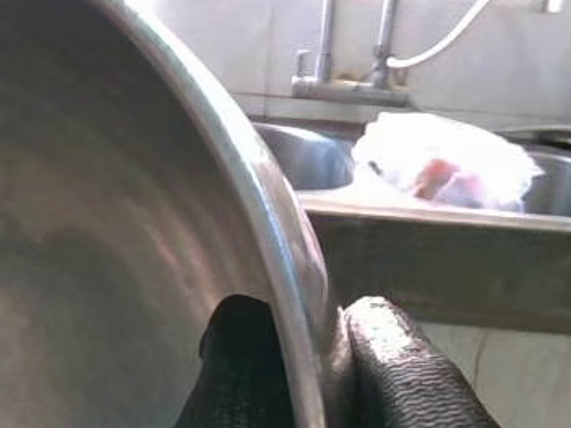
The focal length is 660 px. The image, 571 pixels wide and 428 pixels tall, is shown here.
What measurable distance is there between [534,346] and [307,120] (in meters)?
0.57

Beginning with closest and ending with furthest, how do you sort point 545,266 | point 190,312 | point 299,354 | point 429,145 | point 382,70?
point 299,354
point 190,312
point 545,266
point 429,145
point 382,70

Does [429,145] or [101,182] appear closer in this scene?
[101,182]

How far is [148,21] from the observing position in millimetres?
70

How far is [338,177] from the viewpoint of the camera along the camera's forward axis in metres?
0.83

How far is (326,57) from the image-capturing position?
3.066 feet

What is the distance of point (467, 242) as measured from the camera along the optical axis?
529mm

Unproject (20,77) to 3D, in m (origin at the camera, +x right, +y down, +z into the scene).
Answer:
(-0.046, -0.024, 0.113)

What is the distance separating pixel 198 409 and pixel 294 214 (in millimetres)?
24

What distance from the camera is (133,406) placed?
0.384 feet

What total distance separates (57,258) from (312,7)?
95.4 centimetres

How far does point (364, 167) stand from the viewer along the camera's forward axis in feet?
2.44

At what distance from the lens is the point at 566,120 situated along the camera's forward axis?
1074 mm

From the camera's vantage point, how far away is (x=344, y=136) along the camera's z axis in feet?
3.09

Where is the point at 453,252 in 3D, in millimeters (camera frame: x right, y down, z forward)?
(134, 31, 532)

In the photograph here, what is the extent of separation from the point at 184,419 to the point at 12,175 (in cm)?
7.8

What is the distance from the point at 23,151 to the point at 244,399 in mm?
79

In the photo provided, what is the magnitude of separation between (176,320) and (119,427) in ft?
0.08

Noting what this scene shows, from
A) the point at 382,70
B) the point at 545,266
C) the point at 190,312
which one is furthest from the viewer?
the point at 382,70

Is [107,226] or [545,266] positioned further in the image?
[545,266]

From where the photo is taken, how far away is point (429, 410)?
66 mm

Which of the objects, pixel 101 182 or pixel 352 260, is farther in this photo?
pixel 352 260

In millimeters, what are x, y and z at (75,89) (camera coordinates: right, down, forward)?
(-35, -20, 109)
